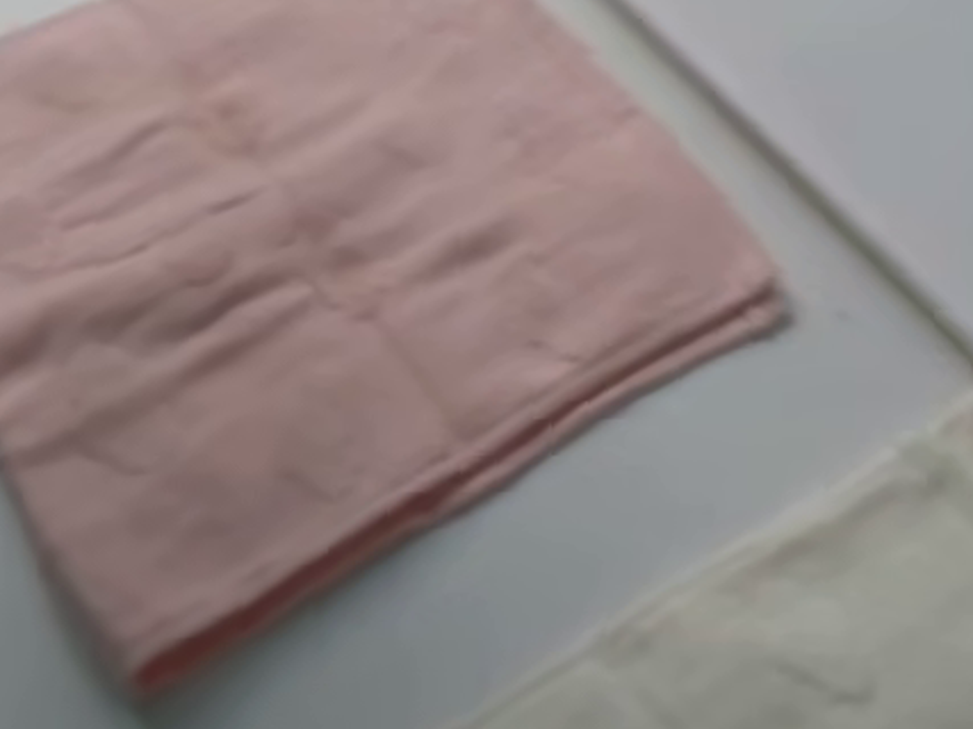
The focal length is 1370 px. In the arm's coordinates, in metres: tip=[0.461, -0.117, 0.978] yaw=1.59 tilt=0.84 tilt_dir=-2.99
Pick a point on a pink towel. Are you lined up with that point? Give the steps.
Pink towel: pixel (285, 240)
Spot straight below the gripper: below the image
Offset right in the image ~ -0.100 m
Offset up in the image ~ 0.197 m
Image right, in the arm's axes = (cos(yaw), sin(yaw)) = (cos(1.59), sin(1.59)) = (-0.019, 1.000)
Image up, in the arm's axes = (-sin(yaw), cos(yaw)) = (-1.000, -0.019)
Move = offset right * image right + offset up * image up = -0.100 * (-0.019, 1.000) + 0.197 * (-1.000, -0.019) = (-0.195, -0.104) m
Goal = tip + move = (0.461, -0.117) + (-0.195, -0.104) = (0.266, -0.221) m
Distance to move = sqrt((-0.195)**2 + (-0.104)**2) = 0.221 m
Lined up (within 0.02 m)? 0.221 >= 0.02, so no
